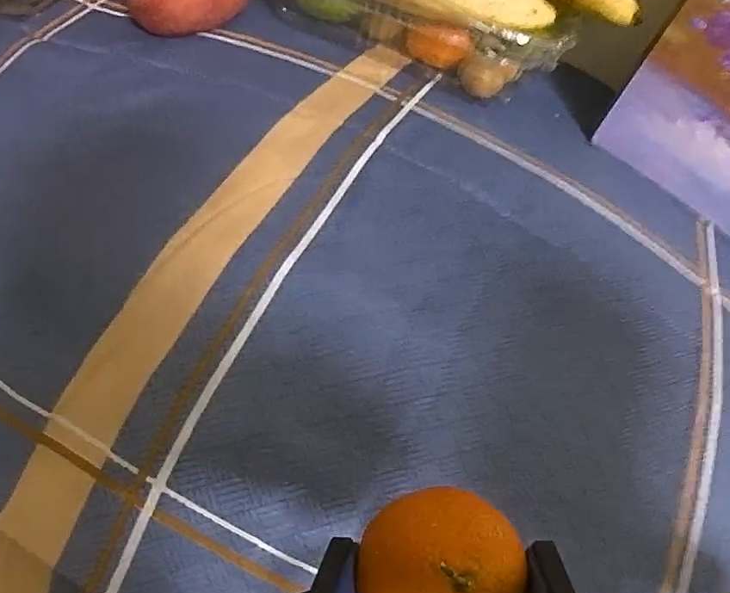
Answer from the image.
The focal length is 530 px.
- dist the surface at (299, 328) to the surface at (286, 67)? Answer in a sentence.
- The real-world distance between the surface at (299, 328) and the surface at (286, 67) is approximately 16.3 centimeters.
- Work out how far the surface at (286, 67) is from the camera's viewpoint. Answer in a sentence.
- The depth of the surface at (286, 67) is 27.0 centimeters.
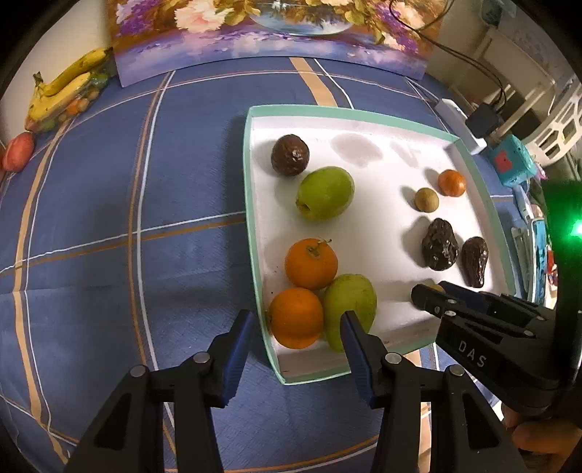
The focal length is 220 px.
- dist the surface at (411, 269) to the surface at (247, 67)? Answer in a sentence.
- The real-world distance between the surface at (411, 269) and the surface at (247, 67) is approximately 33.9 centimeters.
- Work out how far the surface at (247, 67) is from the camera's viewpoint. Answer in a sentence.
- The depth of the surface at (247, 67) is 23.4 centimeters.
